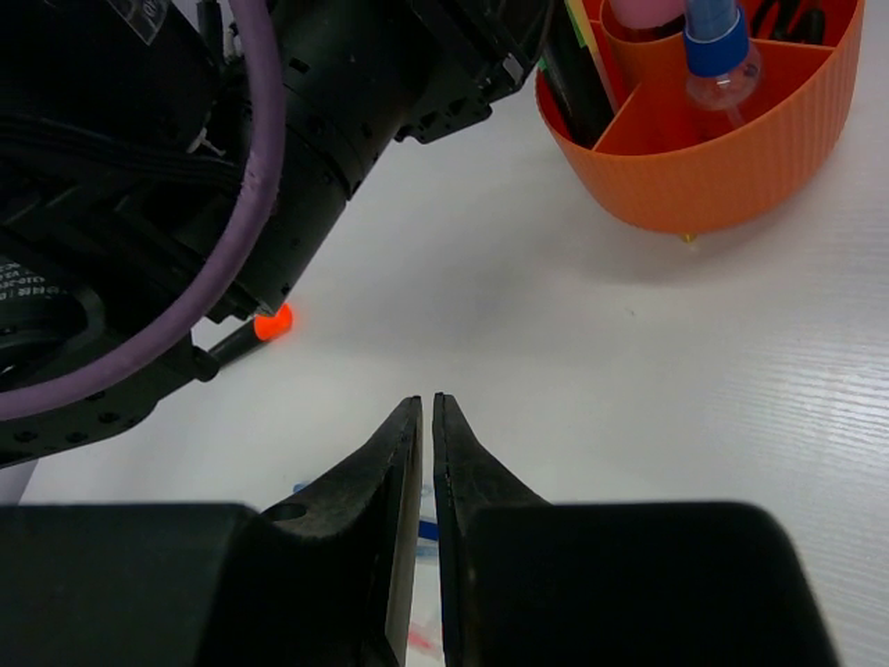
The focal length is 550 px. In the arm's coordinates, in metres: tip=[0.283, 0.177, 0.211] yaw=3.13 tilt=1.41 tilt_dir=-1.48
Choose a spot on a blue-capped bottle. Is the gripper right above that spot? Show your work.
Blue-capped bottle: at (724, 59)
Going straight down, the gripper lands at: (625, 518)
Offset right in the image ≈ 0.101 m
Offset up in the image ≈ 0.150 m
Image right, in the arm's axes = (cos(yaw), sin(yaw)) = (cos(3.13), sin(3.13)) = (-1.000, 0.012)
Image up, in the arm's axes = (-sin(yaw), cos(yaw)) = (-0.012, -1.000)
Move = offset right * image right + offset up * image up = 0.101 * (-1.000, 0.012) + 0.150 * (-0.012, -1.000) = (-0.103, -0.149) m
Goal = tip + move = (0.283, 0.177) + (-0.103, -0.149) = (0.180, 0.028) m
Length of the move = sqrt((-0.103)^2 + (-0.149)^2) = 0.181 m
Lined up (within 0.02 m)? 0.181 >= 0.02, so no
